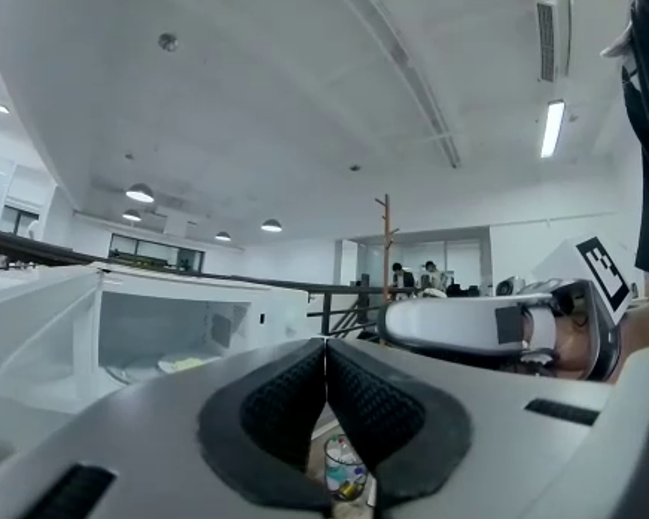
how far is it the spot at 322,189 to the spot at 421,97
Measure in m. 3.56 meters or so.
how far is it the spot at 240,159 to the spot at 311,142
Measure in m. 1.68 meters or so.
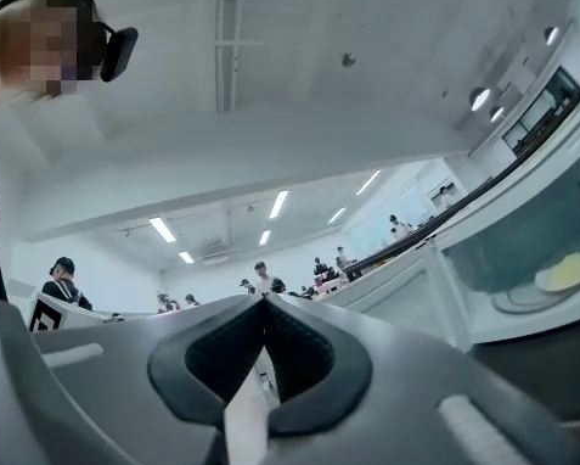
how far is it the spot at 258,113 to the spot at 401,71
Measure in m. 2.94 meters or so.
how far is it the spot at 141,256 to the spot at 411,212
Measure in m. 7.63 meters or so.
